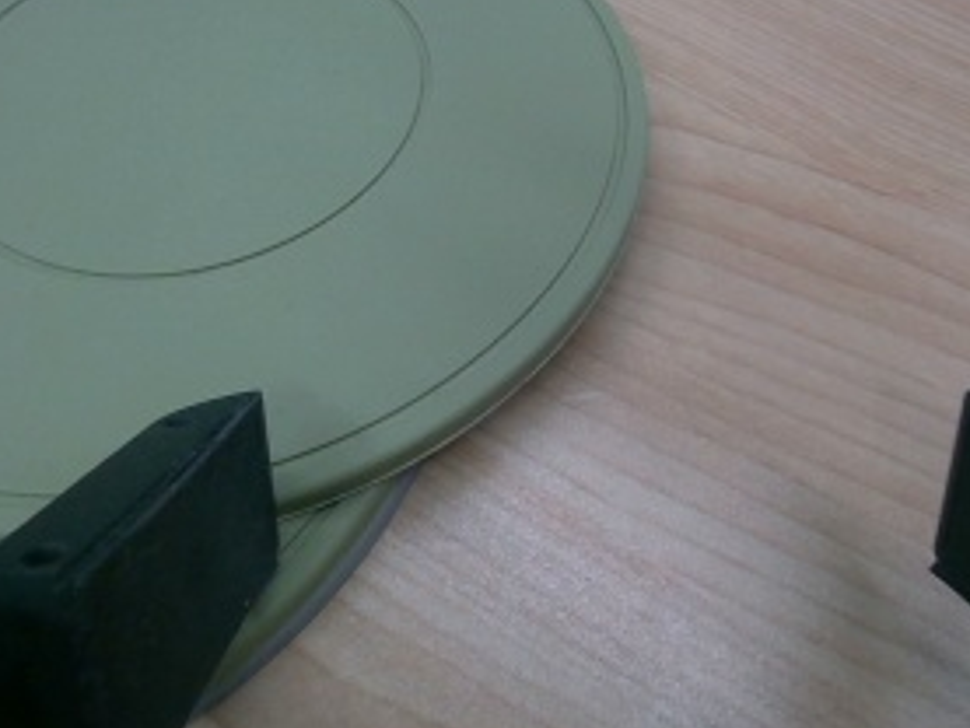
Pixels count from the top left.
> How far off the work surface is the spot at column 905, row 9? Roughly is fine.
Approx. 0 millimetres
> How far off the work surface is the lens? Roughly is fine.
Approx. 111 millimetres
